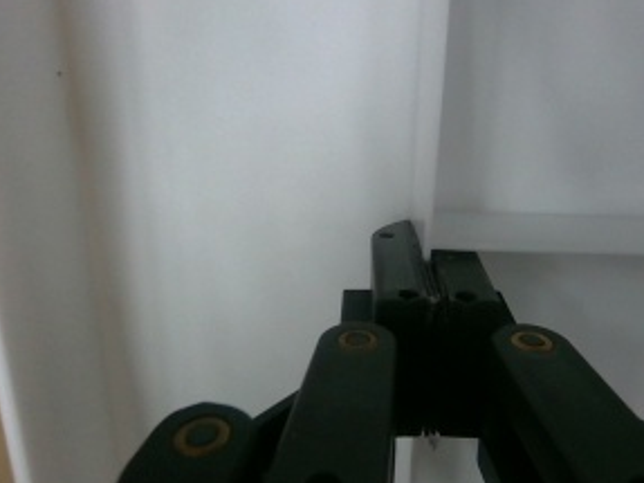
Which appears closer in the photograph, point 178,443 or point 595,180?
point 178,443

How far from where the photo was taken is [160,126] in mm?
142

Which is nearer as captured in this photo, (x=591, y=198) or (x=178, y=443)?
(x=178, y=443)

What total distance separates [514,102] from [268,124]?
0.067 meters

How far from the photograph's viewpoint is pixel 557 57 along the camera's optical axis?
0.118 meters

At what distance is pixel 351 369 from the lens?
66mm

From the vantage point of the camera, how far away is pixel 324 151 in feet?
0.458

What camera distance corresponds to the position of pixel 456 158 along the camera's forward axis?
0.137 meters

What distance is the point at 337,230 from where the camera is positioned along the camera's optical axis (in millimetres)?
152

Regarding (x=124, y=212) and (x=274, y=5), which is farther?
(x=124, y=212)

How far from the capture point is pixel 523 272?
154 millimetres

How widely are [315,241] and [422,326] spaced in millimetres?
78

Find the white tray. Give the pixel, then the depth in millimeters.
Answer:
(230, 142), 141 millimeters

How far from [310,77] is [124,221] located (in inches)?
2.96

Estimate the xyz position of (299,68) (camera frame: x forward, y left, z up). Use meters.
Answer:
(0.128, 0.006, 0.045)

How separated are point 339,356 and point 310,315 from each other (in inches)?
3.83

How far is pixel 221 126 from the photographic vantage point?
139mm

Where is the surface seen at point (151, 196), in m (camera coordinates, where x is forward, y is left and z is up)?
(0.155, 0.052, 0.014)
